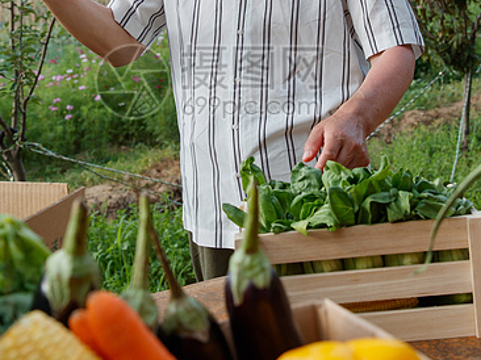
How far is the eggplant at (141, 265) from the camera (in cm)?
75.0
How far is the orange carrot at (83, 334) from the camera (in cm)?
68.3
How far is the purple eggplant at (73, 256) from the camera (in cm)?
70.8
